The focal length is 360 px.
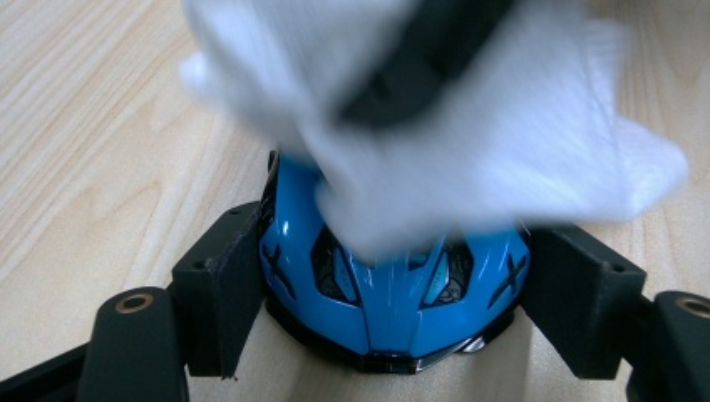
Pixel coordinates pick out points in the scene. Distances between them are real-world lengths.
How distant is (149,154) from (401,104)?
0.357ft

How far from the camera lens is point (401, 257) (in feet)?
0.25

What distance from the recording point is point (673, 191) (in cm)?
11.5

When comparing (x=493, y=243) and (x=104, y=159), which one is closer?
(x=493, y=243)

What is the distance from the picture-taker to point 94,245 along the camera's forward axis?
0.12 meters

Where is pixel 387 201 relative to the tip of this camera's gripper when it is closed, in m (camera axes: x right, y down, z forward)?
(-0.004, -0.007, -0.052)

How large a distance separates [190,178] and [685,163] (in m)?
0.17

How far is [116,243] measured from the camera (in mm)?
115

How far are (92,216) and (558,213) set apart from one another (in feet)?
0.44

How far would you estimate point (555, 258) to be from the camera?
0.241ft

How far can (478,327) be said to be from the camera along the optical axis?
77mm

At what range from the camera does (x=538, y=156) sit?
6.1cm

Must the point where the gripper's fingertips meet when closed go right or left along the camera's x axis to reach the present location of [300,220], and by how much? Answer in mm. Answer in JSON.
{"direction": "left", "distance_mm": 22}

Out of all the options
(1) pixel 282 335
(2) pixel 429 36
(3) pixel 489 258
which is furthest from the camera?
(1) pixel 282 335

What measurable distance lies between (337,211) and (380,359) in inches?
1.32

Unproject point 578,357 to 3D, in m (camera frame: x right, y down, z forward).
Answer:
(0.042, 0.029, 0.068)

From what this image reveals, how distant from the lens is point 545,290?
77mm

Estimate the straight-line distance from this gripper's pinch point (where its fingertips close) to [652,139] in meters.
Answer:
0.10

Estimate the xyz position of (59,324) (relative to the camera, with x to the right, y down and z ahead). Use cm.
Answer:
(-8.6, 3.6, 10.5)

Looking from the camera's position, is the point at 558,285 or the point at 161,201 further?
the point at 161,201

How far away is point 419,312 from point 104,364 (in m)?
0.05

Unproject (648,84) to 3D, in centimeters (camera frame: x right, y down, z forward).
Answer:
(10.8, -4.3, 13.3)

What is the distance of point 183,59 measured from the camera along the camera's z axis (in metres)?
0.15

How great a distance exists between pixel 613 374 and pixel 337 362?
0.06 metres

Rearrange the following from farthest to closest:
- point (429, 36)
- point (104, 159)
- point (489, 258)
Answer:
point (104, 159), point (489, 258), point (429, 36)

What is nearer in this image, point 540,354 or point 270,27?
point 270,27

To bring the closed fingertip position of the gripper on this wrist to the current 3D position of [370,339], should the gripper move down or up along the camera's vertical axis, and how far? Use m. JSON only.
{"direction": "down", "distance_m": 0.021}
